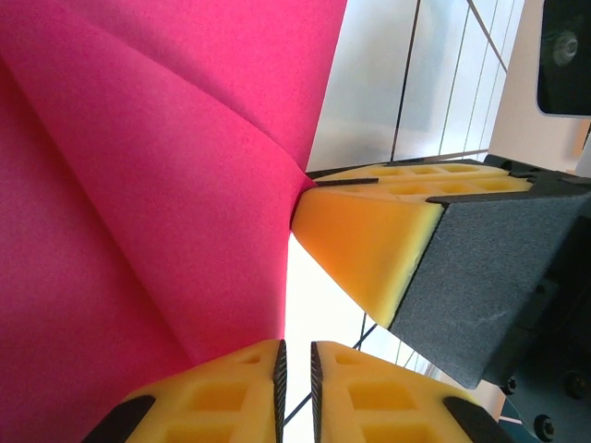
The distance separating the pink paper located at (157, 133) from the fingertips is 6.3 cm.
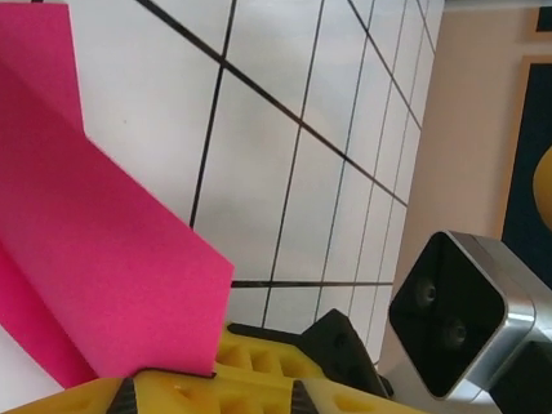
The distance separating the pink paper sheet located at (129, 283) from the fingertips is 4.3 cm.
